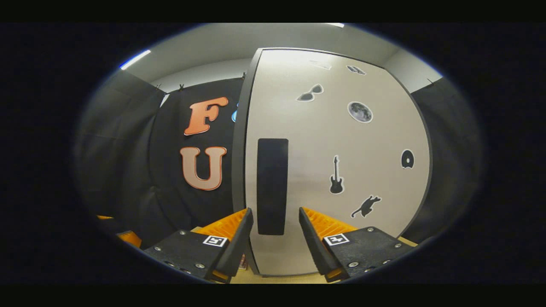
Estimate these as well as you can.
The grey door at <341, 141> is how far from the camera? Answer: Close to 0.180 m.
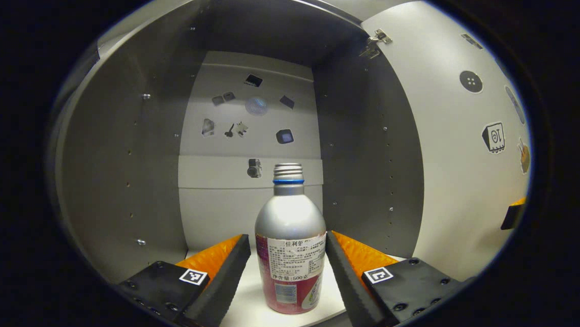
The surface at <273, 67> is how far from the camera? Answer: Close to 0.442 m.
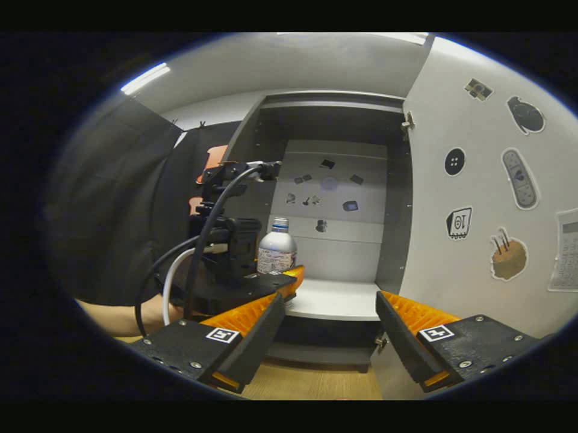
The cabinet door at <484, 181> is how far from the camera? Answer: Close to 0.103 m.
